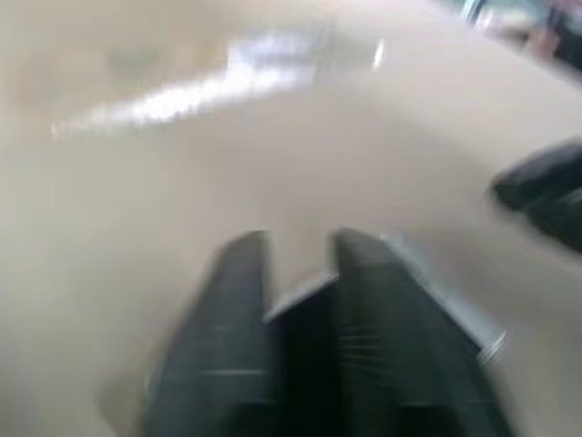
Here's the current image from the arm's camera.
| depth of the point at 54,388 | 12.1 centimetres. |
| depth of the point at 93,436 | 11.6 centimetres. |
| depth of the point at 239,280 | 7.9 centimetres. |
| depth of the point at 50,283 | 14.2 centimetres. |
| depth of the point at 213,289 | 7.9 centimetres. |
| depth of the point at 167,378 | 6.5 centimetres. |
